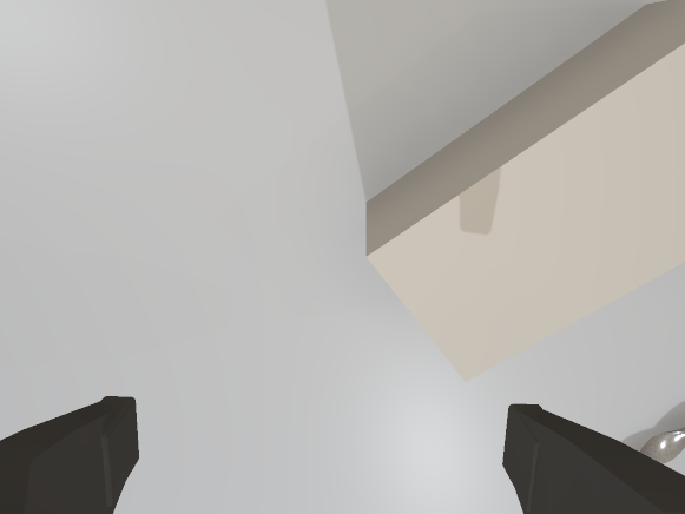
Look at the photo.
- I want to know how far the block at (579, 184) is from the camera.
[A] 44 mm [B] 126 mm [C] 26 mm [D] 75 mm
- B
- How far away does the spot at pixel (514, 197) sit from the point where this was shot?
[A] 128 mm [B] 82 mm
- A
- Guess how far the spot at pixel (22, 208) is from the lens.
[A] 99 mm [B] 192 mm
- B
